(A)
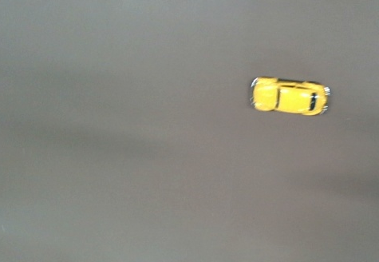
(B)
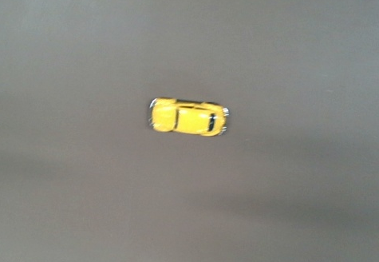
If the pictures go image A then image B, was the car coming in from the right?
Yes

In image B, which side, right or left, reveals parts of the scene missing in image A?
Right

